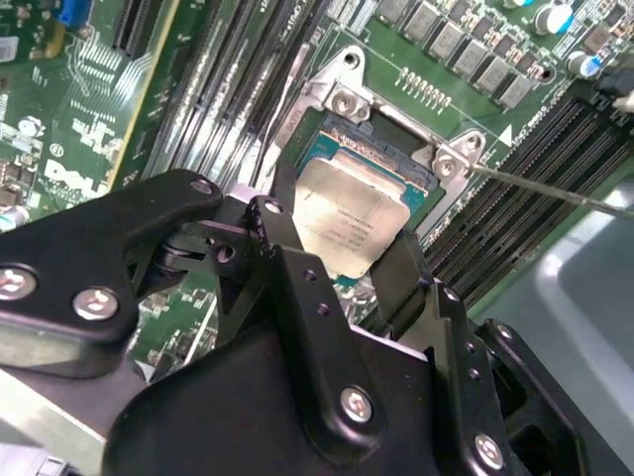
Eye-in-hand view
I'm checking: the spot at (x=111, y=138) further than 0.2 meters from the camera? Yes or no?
no
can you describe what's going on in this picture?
a black robotic gripper is reaching over a green circuit board, with its fingers around a cpu at a metal-framed socket. there are long memory slots on both sides of the socket and lots of small electronic parts around it. a thin metal rod sticks out to the right from the frame.
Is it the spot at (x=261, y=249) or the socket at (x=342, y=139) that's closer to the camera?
spot at (x=261, y=249)
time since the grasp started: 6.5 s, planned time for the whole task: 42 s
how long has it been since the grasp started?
6.5 seconds
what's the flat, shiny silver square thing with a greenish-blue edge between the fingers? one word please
cpu
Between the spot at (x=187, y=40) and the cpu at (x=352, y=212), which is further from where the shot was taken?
cpu at (x=352, y=212)
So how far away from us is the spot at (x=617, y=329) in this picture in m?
0.138
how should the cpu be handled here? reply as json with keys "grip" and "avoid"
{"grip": "hold it lightly by its opposite edges and keep it level", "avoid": "touching the contacts underneath or pressing it hard into the socket"}
